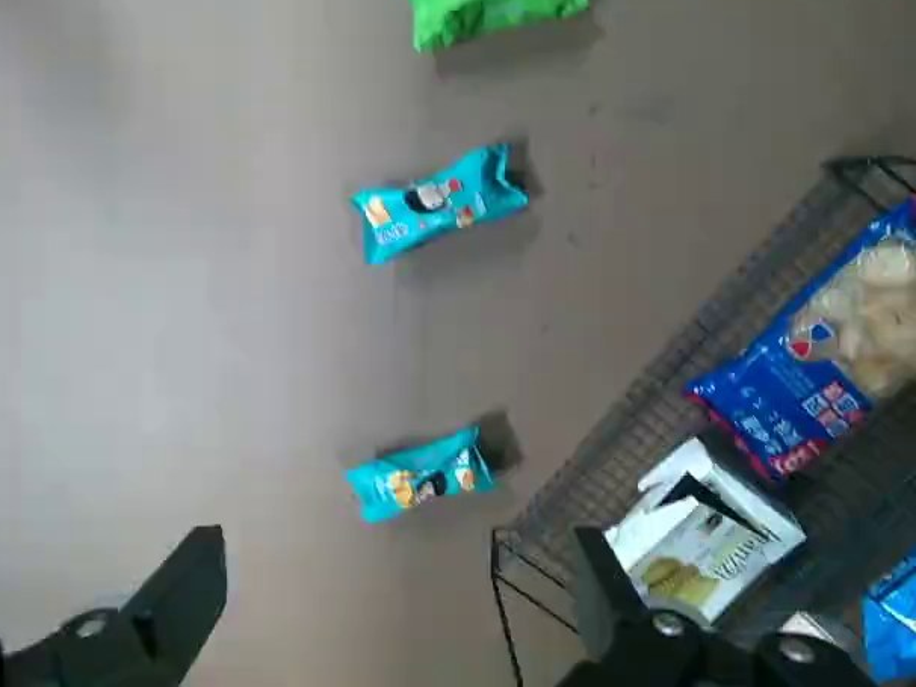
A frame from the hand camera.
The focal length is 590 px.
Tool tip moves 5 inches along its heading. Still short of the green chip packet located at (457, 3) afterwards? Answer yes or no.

Yes.

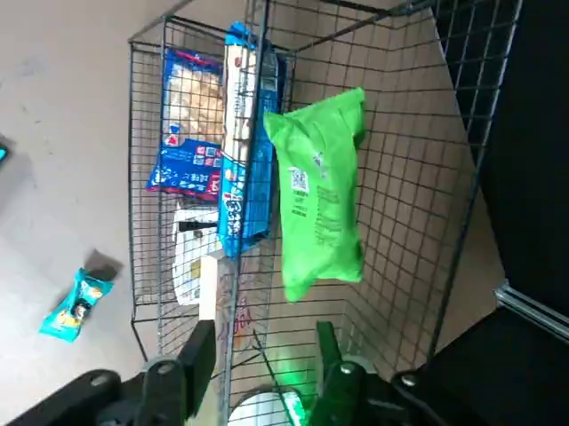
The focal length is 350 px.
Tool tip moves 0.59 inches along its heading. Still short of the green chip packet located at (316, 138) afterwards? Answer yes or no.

Yes.

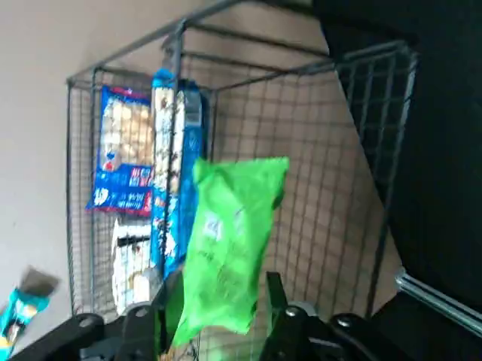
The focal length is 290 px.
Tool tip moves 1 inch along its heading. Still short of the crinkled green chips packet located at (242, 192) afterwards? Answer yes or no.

Yes.

